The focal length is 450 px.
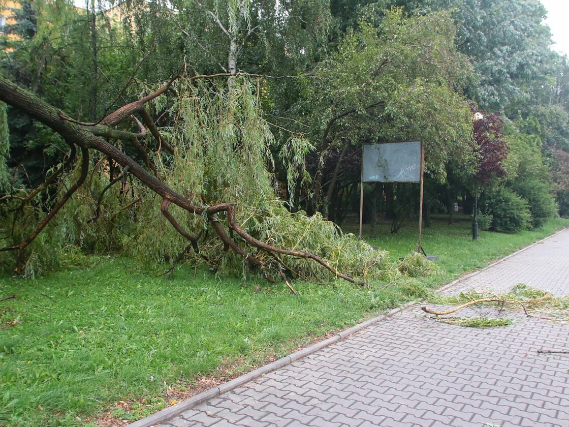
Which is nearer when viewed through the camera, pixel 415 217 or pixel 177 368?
pixel 177 368

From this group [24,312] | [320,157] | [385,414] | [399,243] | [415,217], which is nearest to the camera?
[385,414]

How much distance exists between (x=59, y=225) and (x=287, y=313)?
4956 mm

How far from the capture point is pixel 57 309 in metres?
6.21

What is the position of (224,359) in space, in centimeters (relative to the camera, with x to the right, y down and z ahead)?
(-65, 160, 491)

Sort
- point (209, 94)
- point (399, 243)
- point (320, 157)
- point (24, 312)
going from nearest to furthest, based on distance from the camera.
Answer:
point (24, 312), point (209, 94), point (320, 157), point (399, 243)

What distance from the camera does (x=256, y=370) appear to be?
15.7 ft

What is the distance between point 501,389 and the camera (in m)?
4.58

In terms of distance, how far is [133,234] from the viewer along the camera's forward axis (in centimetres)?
990

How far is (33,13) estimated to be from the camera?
18463 millimetres

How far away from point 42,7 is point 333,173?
1084 centimetres

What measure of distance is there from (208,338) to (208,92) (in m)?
5.47

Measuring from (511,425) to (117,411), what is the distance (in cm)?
333

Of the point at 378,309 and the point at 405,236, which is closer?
the point at 378,309

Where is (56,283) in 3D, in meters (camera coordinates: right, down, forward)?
(-4.00, 1.22, 7.79)

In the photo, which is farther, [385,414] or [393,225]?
[393,225]

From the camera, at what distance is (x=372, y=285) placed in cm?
875

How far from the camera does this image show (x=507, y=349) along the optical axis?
5861mm

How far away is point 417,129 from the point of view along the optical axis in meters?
13.2

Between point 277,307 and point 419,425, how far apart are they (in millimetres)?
3367

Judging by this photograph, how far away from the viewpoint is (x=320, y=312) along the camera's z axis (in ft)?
22.5

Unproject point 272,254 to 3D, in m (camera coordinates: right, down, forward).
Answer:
(-0.23, 0.78, 8.43)

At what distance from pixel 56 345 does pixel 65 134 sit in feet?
11.7
